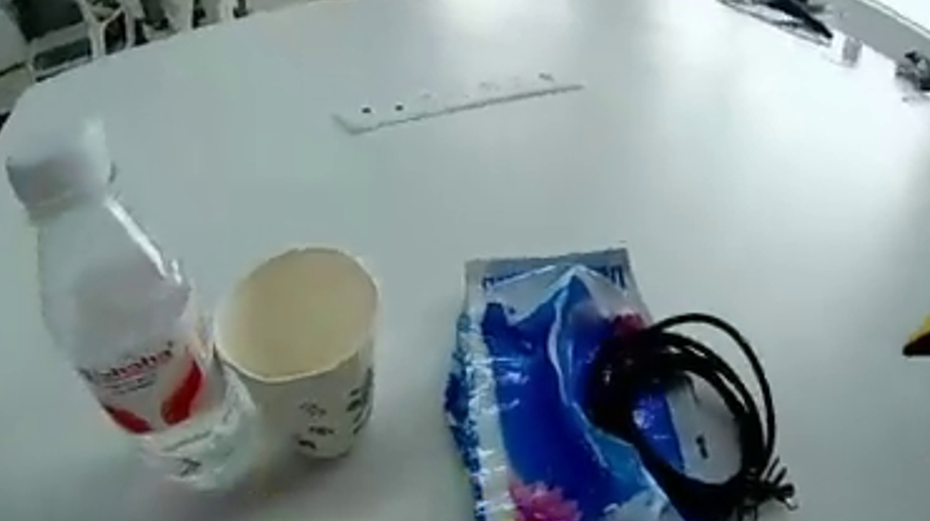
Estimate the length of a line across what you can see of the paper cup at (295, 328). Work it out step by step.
Physical size ≈ 8.5 cm
Endpoints: (290, 441), (300, 248)
Size in the image = sqrt((300 - 290)^2 + (441 - 248)^2) = 193 px
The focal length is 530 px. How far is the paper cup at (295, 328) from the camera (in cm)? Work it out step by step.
Depth = focal length * physical size / size in the image = 530 * 8.5 / 193 = 23.3 cm
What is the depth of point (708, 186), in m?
0.410
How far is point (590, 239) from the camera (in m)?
0.360
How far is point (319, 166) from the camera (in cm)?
44.3
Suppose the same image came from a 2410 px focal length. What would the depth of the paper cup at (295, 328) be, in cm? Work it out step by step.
Depth = focal length * physical size / size in the image = 2410 * 8.5 / 193 = 106.1 cm
